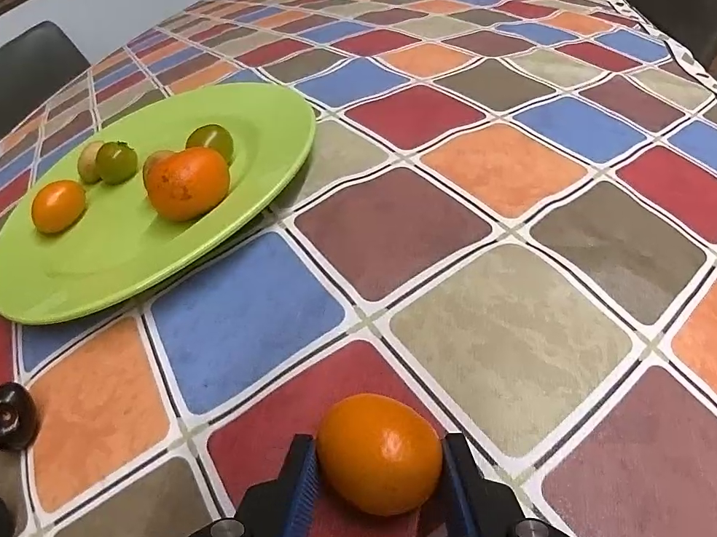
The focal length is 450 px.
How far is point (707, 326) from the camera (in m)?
0.144
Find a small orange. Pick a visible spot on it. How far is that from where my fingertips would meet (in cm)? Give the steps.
Where the fingertips would meet: pixel (382, 449), depth: about 12.9 cm
Small orange: pixel (377, 454), depth: about 10.5 cm
Ahead = object depth - fingertip depth = 10.5 - 12.9 = -2.4 cm
Right of the fingertips: about -0.1 cm
Down from the fingertips: about -0.5 cm
Distance = sqrt(ahead^2 + right^2 + down^2) = sqrt((-2.4)^2 + (-0.1)^2 + (-0.5)^2) = 2.5 cm
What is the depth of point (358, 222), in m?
0.197
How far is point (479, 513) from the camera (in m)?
0.084
